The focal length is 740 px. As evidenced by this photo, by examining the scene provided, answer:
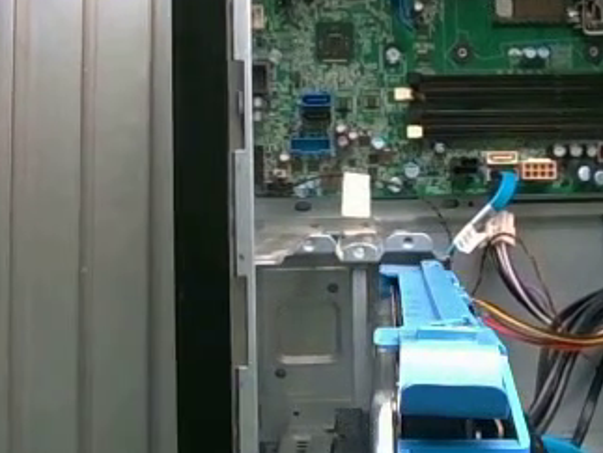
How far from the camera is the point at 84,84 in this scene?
0.44 metres

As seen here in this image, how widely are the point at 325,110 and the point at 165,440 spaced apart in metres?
0.21

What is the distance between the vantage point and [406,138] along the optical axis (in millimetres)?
406

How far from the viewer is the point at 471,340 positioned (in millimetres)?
129

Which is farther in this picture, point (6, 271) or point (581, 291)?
point (6, 271)

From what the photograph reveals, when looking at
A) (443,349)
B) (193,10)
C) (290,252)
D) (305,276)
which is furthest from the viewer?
(305,276)

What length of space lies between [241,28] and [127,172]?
0.647ft

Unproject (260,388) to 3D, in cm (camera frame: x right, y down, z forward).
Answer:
(-2.2, 9.2, 43.8)

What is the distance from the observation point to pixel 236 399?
26.5cm

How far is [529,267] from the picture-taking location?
1.309 feet

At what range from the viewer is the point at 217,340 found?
0.26 meters

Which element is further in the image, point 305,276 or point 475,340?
point 305,276

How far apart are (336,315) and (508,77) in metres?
0.17

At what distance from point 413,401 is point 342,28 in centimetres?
31.9

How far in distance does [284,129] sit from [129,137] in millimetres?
93

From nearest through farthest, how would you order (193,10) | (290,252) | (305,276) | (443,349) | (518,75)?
(443,349) → (193,10) → (290,252) → (518,75) → (305,276)

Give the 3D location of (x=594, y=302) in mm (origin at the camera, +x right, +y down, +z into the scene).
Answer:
(149, 39, 366)

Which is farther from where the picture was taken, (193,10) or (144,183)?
(144,183)

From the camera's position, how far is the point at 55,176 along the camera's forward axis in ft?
1.45

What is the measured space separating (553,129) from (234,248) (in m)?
0.22

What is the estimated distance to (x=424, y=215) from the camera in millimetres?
415

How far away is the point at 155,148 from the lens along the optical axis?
1.429 ft

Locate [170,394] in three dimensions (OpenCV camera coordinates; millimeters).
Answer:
(-74, 96, 444)
